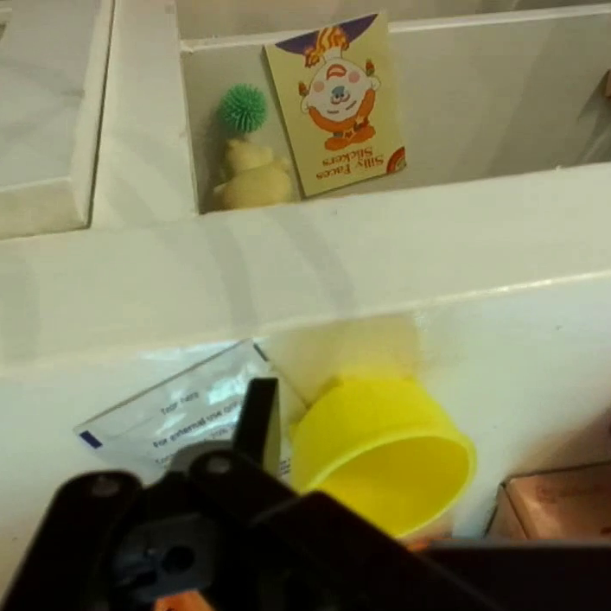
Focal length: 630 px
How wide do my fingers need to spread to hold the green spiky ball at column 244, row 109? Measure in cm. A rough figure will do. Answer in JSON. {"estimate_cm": 4}
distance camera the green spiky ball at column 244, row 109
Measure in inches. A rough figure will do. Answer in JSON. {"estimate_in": 20}
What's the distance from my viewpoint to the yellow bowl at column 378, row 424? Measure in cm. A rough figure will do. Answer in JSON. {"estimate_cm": 19}
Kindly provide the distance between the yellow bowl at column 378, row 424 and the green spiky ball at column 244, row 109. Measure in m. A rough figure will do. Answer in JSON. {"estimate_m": 0.39}
